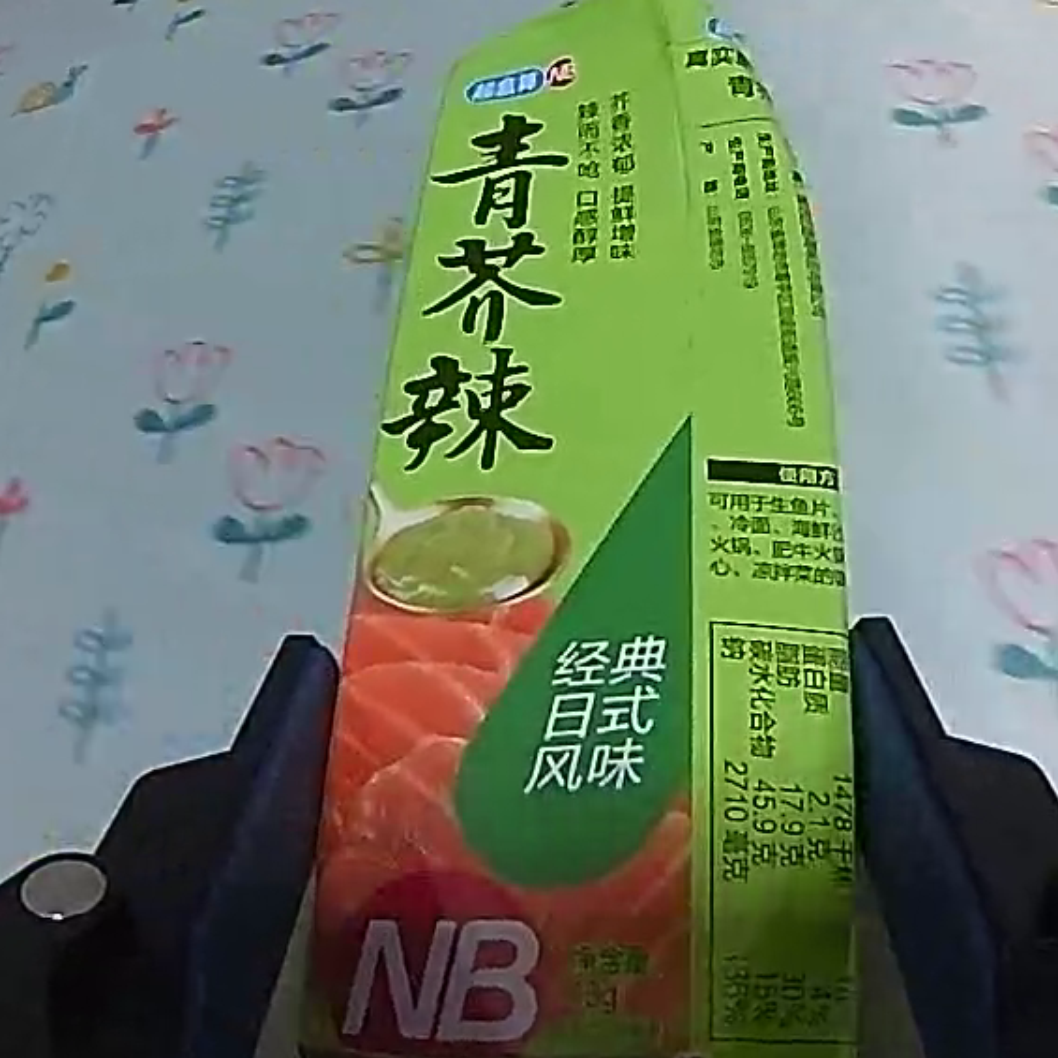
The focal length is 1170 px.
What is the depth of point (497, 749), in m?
0.106
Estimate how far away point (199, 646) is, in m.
0.153
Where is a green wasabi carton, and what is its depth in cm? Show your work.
Position in the image: (600, 467)
Edges: (356, 598), (844, 620)
Size in pixels = sqrt((844 - 356)^2 + (620 - 598)^2) = 488 px
Actual size: about 5.1 cm
Depth = focal length * actual size / size in pixels = 1170 * 5.1 / 488 = 12.2 cm
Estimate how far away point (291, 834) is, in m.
0.094
